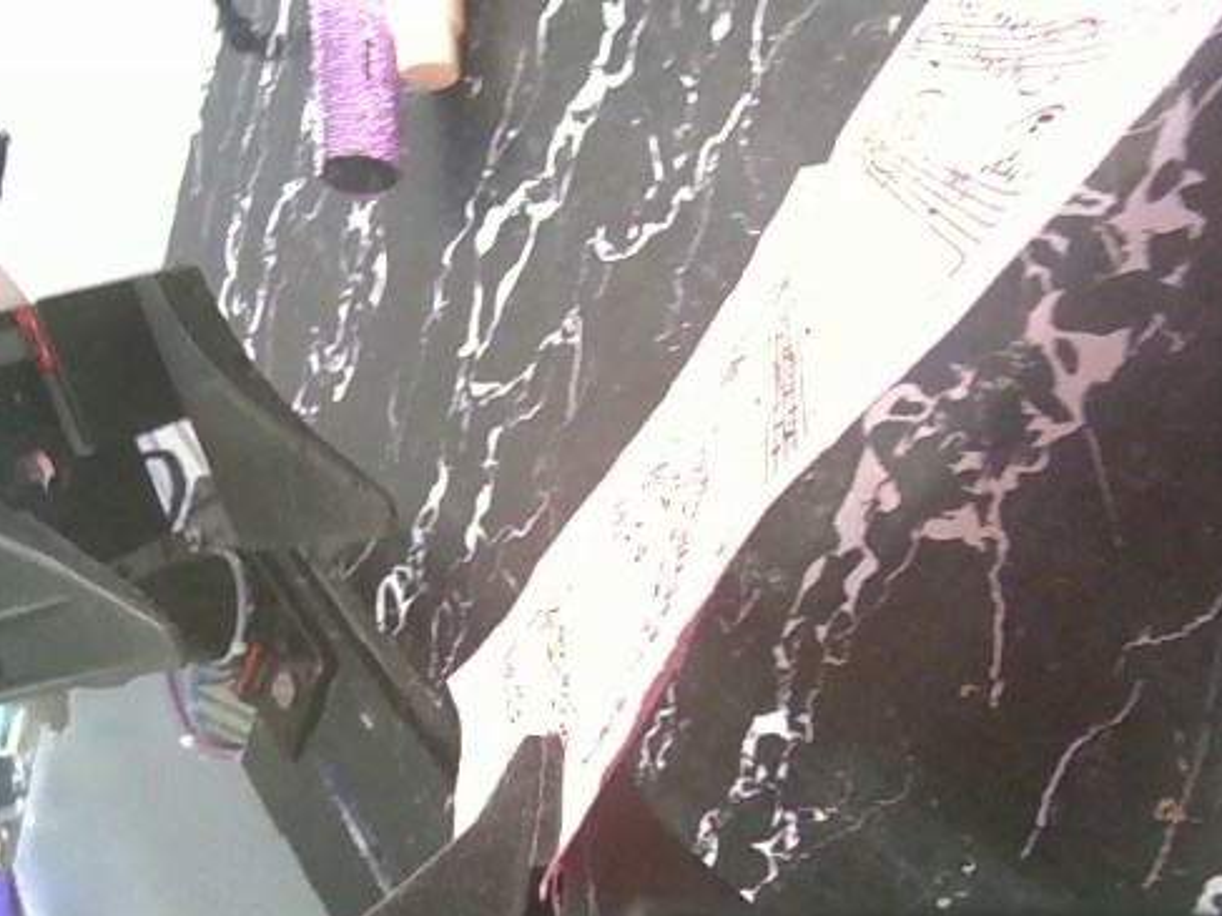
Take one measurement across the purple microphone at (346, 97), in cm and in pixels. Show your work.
Actual span ~ 3.4 cm
Opposite edges: (314, 99), (397, 95)
Span in the image = sqrt((397 - 314)**2 + (99 - 95)**2) = 83 px
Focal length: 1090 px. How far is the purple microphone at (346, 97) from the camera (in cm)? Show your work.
Depth = focal length * actual span / span in the image = 1090 * 3.4 / 83 = 44.7 cm
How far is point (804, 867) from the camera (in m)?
0.33
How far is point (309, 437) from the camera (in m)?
0.36
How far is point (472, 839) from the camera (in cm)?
10.2
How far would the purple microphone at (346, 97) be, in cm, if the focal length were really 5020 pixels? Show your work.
Depth = focal length * actual span / span in the image = 5020 * 3.4 / 83 = 205.6 cm
